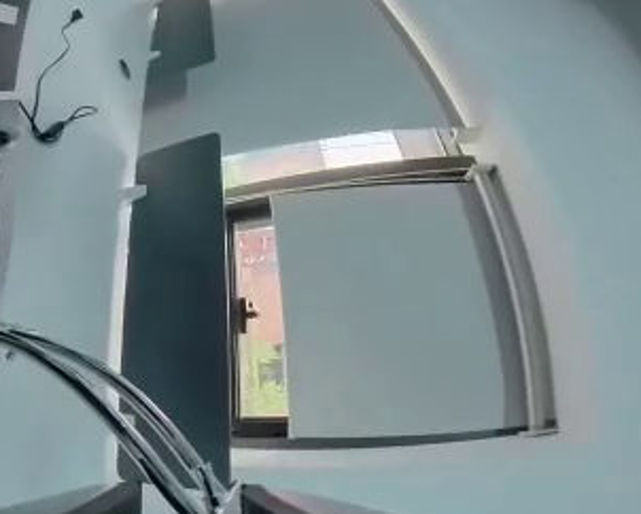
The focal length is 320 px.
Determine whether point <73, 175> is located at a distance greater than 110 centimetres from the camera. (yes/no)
no
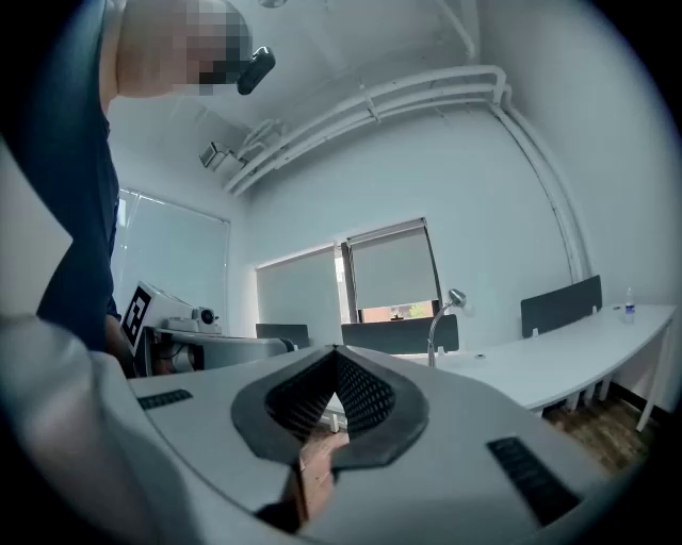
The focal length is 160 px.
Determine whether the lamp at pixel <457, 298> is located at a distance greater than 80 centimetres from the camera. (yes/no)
no
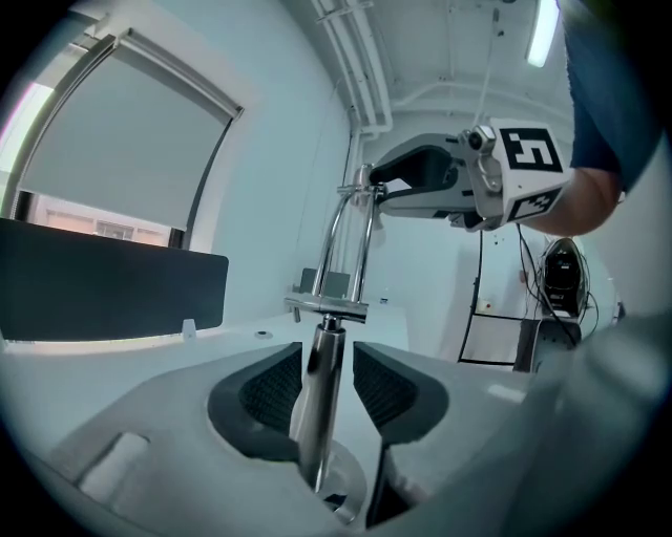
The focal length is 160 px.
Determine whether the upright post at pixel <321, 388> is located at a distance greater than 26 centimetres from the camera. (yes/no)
no
